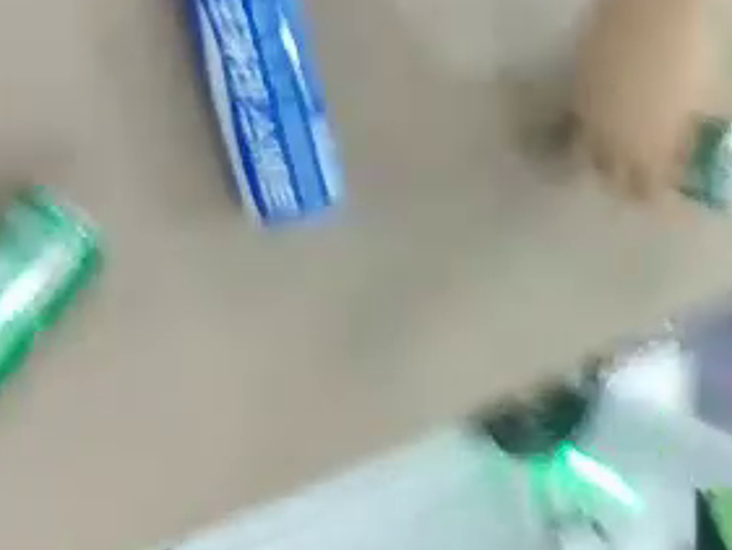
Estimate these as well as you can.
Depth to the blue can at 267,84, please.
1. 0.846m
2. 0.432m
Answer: 2
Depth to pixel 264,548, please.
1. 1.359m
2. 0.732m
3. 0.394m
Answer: 2
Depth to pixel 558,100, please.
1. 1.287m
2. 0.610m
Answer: 2
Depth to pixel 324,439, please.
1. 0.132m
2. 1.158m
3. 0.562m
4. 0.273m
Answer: 3
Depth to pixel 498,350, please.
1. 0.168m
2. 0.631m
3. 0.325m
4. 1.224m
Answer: 2
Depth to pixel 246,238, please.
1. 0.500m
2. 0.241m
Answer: 1
